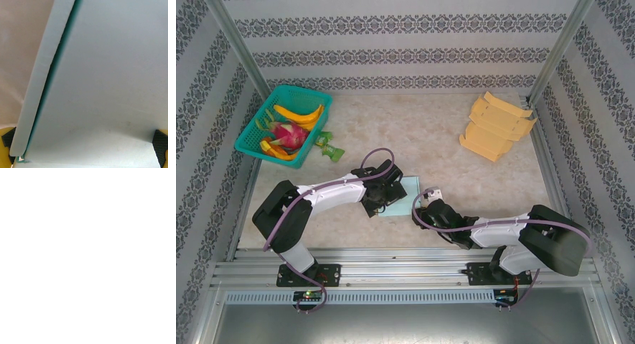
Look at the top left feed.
<question>Quick check: how far is pixel (x=51, y=154) from the box panel at (x=116, y=70)? Tell me briefly.</question>
<answer>Estimated: 6.2 centimeters.</answer>
<question>Estimate the distance between the camera and the box panel at (x=116, y=70). Tell me briefly.</question>
<answer>Looks like 7.9 centimeters.</answer>
<question>Can you tell if pixel (x=15, y=140) is more than 20 centimeters away from the camera?</question>
<answer>no</answer>
<question>What's the length of the vector from pixel (x=127, y=25) to pixel (x=107, y=90)? Answer in a sentence.</question>
<answer>I'd say 3.8 centimeters.</answer>
<question>Please report the distance between the lens and pixel (x=51, y=154). Answer in a sentence.</question>
<answer>It's 8.0 centimeters away.</answer>
<question>Compute the depth of pixel (x=38, y=43) in camera coordinates. Answer in a sentence.</question>
<answer>The camera is 9.0 centimeters from pixel (x=38, y=43).</answer>
